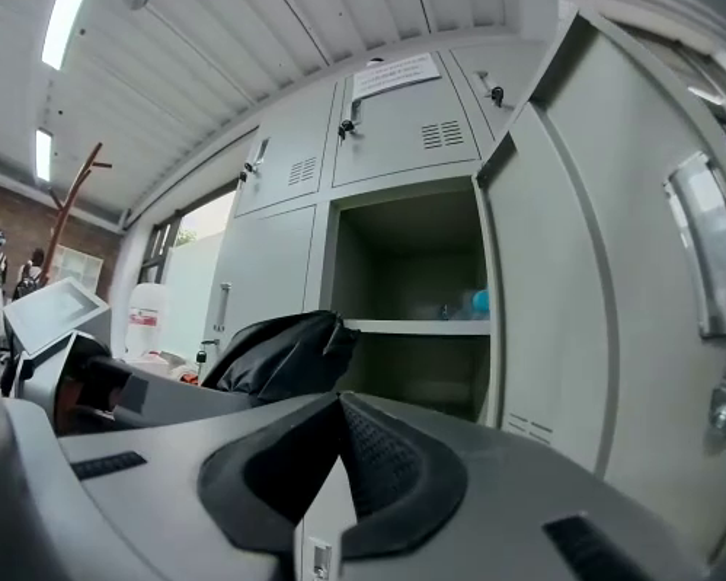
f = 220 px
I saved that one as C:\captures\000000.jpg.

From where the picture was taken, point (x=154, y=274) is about 236.2cm away.
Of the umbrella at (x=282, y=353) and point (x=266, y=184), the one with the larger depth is point (x=266, y=184).
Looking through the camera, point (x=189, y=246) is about 206.0cm away.
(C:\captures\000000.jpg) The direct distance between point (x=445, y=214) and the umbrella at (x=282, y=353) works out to 43.4cm.
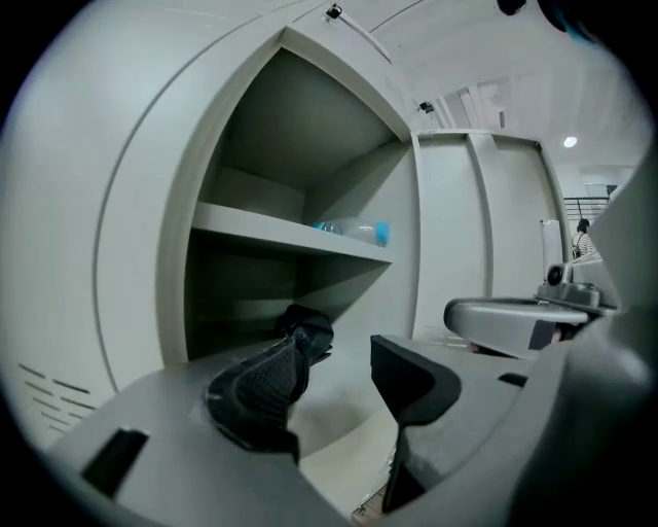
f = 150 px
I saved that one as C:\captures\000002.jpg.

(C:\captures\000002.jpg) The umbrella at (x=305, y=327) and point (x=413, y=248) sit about 21.5cm from each other.
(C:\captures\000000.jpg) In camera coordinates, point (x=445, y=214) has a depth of 45.1cm.
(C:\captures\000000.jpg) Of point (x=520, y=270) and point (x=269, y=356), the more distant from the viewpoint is point (x=520, y=270).
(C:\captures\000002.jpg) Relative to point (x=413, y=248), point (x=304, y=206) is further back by 30.9cm.
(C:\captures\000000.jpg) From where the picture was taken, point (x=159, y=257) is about 239.3cm away.
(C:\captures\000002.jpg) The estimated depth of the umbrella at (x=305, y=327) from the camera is 24.7cm.
